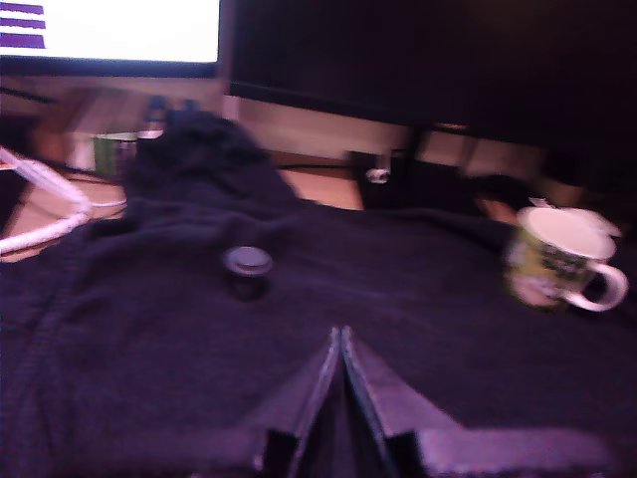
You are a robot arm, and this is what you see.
The depth of the surface at <114, 418> is 27.5 cm.
The distance of the cup at <557, 260> from the surface at <114, 418> is about 38.6 cm.
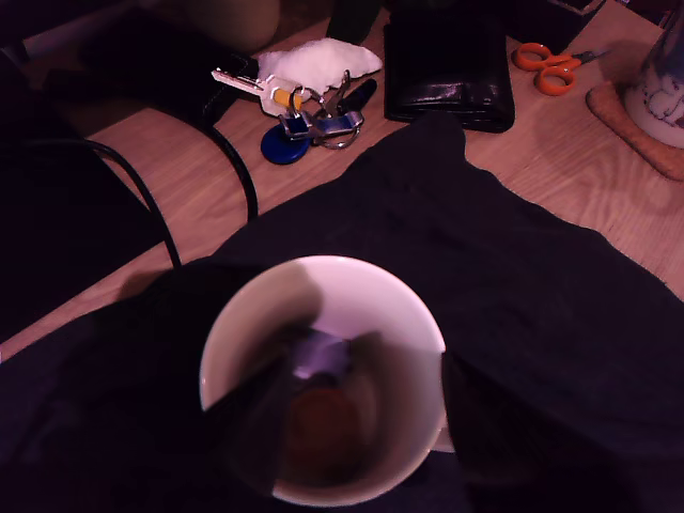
The depth of the coffee cup at <363, 294> is 18.3 cm.
The distance of the black wallet at <445, 63> from the copper-brown coffee capsule at <320, 426> is about 24.8 cm.
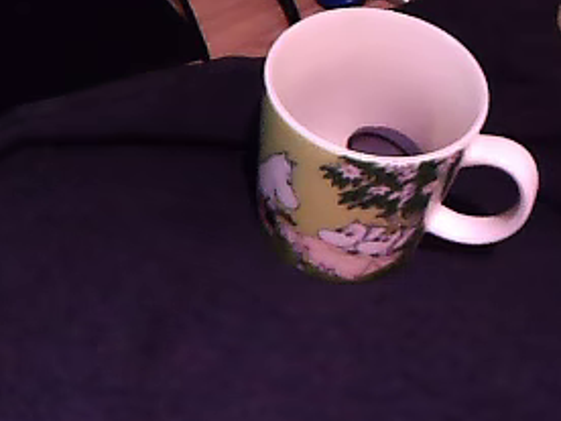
The depth of the surface at <259, 338> is 35.0 cm.
The distance of the surface at <259, 338> from the surface at <322, 171> is about 7.1 cm.
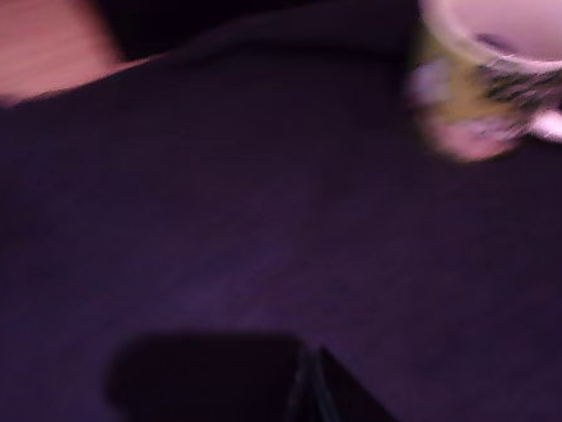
The depth of the surface at <459, 5> is 30.1 cm.
The distance of the surface at <254, 153> from the blanket at <194, 211> is about 4.6 cm.
